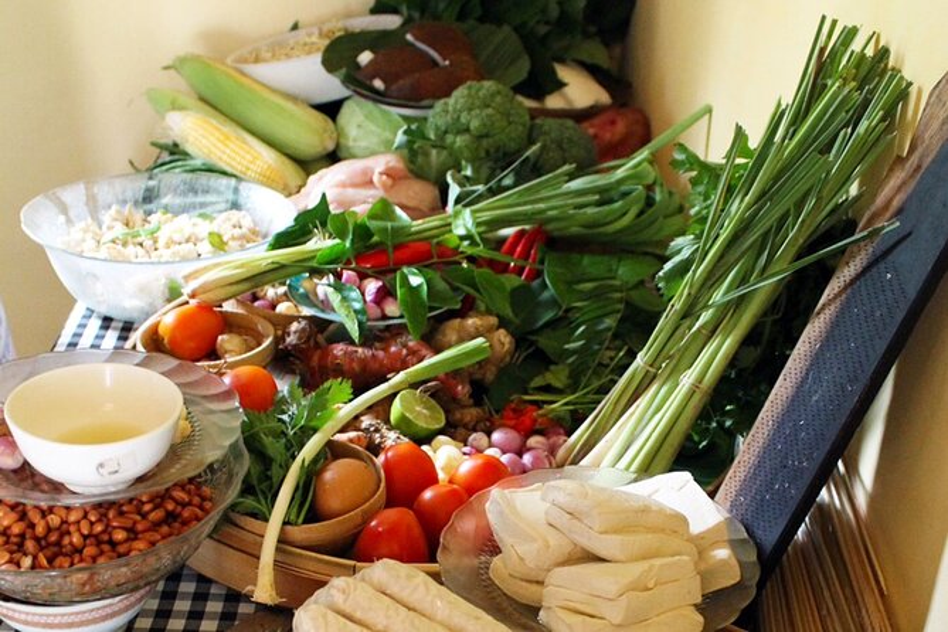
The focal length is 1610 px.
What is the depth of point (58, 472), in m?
1.170
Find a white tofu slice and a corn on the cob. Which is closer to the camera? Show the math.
White tofu slice: pixel (628, 601), depth ≈ 113.5 cm
Corn on the cob: pixel (260, 108), depth ≈ 196.9 cm
Compare the depths: 113.5 < 196.9
Answer: white tofu slice
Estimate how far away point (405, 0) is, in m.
2.080
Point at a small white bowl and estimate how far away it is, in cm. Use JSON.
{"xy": [305, 67], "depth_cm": 201.1}
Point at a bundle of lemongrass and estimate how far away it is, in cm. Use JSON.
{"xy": [750, 245], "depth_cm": 132.5}
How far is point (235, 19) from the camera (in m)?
2.134
